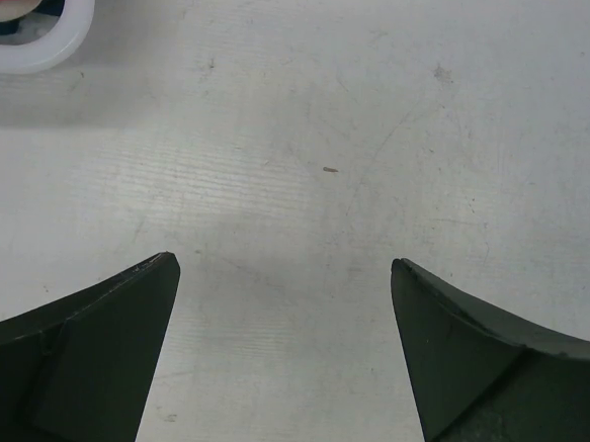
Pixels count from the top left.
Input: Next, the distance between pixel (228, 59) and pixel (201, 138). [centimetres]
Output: It comes to 6.6 cm.
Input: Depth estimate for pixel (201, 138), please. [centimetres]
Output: It's roughly 30.7 cm from the lens.
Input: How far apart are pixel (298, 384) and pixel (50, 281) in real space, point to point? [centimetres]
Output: I get 20.6 cm.
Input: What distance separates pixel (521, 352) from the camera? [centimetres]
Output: Roughly 6.5 cm.
